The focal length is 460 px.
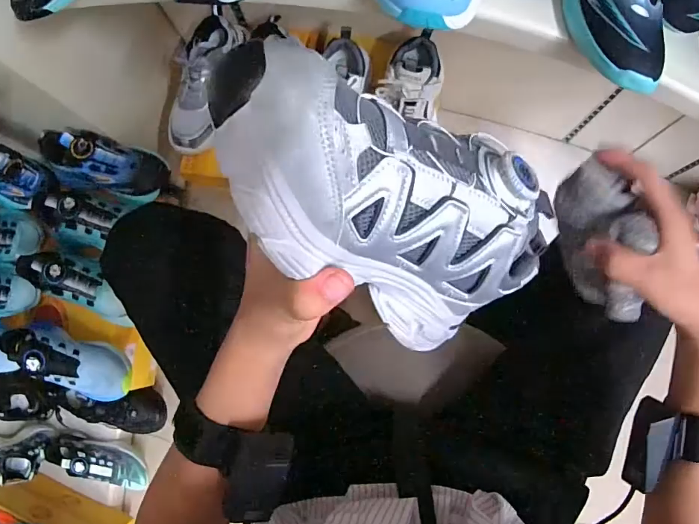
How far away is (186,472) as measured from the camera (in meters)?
0.271

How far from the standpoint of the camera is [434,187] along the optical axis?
0.202m

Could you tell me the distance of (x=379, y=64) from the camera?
74.4 cm

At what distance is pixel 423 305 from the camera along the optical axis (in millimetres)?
279

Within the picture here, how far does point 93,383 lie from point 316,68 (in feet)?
2.173

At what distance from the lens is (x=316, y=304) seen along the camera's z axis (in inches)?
8.00

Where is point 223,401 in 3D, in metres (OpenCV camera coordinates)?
(-0.078, 0.087, 0.270)

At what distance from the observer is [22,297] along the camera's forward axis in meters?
0.647

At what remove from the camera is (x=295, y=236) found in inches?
7.41

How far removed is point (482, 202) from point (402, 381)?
1.108 feet

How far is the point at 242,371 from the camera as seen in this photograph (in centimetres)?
26.5

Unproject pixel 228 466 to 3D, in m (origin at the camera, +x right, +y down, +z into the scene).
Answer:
(-0.077, 0.133, 0.270)

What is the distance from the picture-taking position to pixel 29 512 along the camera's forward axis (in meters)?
0.687

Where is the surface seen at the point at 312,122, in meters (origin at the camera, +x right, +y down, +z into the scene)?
(-0.013, -0.051, 0.161)
